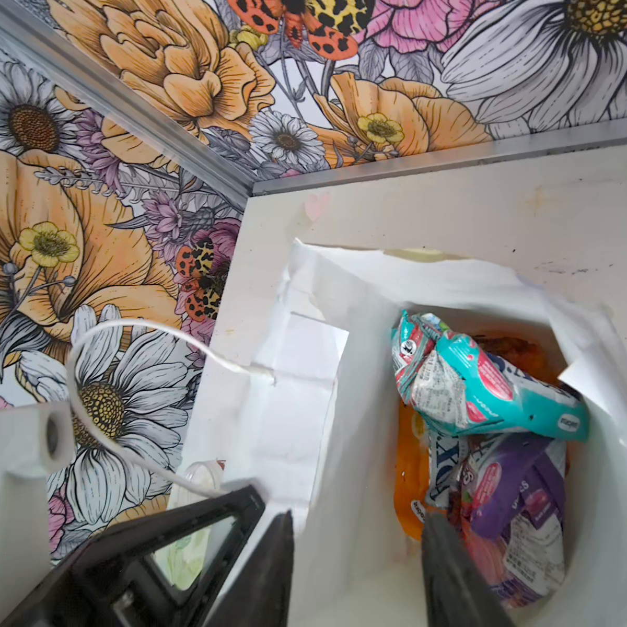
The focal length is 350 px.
The along-axis distance from the fingertips to the teal packet at column 477, row 391 works out to 112 mm.
To reach the teal packet at column 477, row 391, the hand has to go right.
